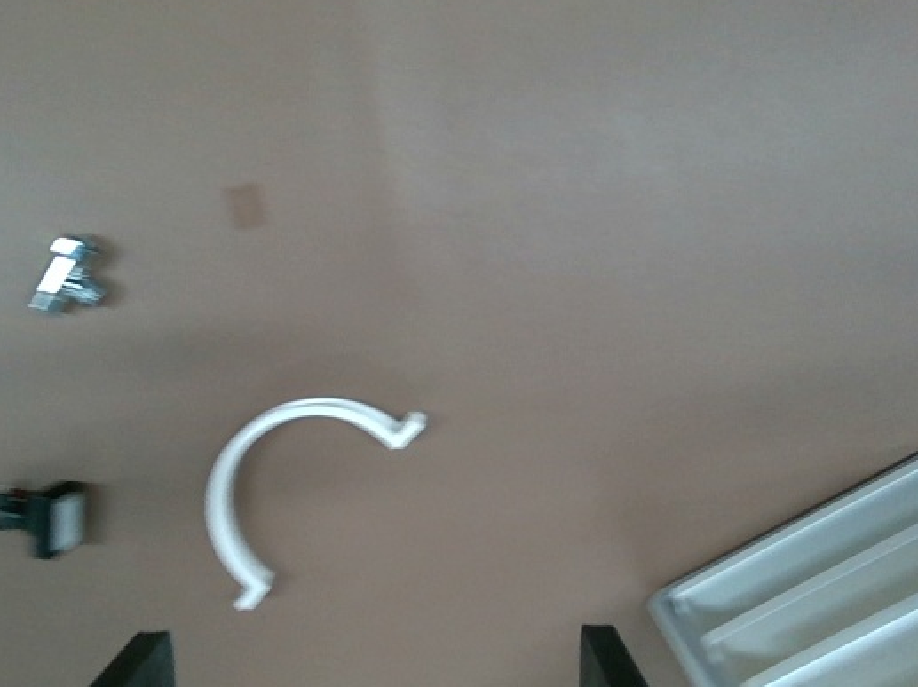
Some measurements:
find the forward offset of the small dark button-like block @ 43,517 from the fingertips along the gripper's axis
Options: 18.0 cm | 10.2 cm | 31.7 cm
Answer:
31.7 cm
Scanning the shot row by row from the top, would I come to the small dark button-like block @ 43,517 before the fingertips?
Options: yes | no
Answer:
yes
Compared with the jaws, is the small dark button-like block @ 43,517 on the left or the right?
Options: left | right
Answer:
left
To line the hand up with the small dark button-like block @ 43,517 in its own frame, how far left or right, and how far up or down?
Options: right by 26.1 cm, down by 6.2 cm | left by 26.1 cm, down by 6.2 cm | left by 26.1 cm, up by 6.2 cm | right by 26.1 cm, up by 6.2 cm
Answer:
left by 26.1 cm, down by 6.2 cm
